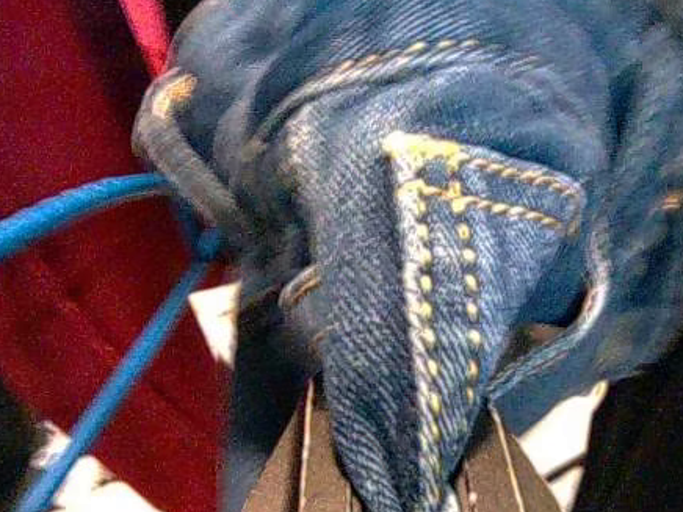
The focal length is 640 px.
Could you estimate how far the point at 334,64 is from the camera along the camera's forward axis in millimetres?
105

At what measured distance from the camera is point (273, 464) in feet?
0.255

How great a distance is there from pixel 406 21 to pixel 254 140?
0.109ft

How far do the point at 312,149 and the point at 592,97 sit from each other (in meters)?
0.059

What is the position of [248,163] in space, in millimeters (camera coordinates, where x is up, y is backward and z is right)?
(17, -120, -17)

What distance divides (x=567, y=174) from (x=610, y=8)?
0.058m

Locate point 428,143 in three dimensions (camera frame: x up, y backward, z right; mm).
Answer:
(14, -81, 11)

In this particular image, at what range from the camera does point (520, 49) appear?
10.6cm

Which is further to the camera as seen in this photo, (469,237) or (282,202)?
(282,202)

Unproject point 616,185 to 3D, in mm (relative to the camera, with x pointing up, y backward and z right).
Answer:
(14, -130, 56)

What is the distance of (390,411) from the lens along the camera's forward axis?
7.2cm

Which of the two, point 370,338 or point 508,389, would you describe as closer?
point 370,338

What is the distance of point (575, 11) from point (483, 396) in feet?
0.272

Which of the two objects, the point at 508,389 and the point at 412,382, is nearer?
the point at 412,382

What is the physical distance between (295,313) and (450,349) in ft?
0.131

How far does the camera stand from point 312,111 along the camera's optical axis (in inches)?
3.83

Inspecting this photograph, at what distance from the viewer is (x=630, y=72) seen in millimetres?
133

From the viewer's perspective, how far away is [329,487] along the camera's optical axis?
2.90 inches

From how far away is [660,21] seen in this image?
0.439 feet

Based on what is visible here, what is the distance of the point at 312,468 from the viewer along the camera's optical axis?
0.076 meters
